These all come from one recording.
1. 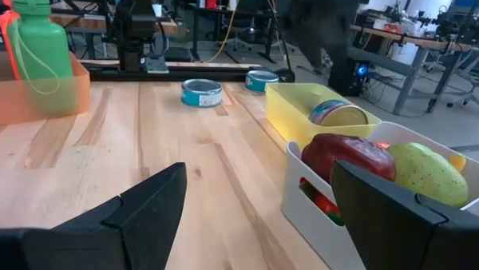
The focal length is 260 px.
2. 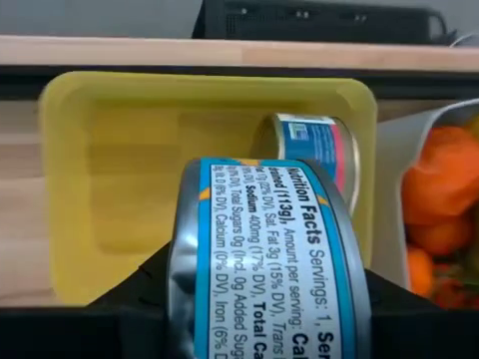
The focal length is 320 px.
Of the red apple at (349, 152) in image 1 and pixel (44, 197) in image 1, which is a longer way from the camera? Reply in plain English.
Of the red apple at (349, 152) in image 1 and pixel (44, 197) in image 1, the more remote from the camera is pixel (44, 197) in image 1.
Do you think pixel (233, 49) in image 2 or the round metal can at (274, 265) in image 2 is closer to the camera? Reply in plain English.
Looking at pixel (233, 49) in image 2 and the round metal can at (274, 265) in image 2, what sits nearer the lens is the round metal can at (274, 265) in image 2.
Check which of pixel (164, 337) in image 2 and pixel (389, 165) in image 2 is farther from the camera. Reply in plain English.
Between pixel (389, 165) in image 2 and pixel (164, 337) in image 2, the one that lies farther from the camera is pixel (389, 165) in image 2.
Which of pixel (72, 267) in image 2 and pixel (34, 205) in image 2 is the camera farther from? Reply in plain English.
Comparing pixel (34, 205) in image 2 and pixel (72, 267) in image 2, the more distant object is pixel (34, 205) in image 2.
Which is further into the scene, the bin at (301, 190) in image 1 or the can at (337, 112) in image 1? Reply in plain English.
Comparing how far the bin at (301, 190) in image 1 and the can at (337, 112) in image 1 are from the camera, the farther is the can.
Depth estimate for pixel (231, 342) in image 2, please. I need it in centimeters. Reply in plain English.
The distance from the camera to pixel (231, 342) in image 2 comes out to 5.5 cm.
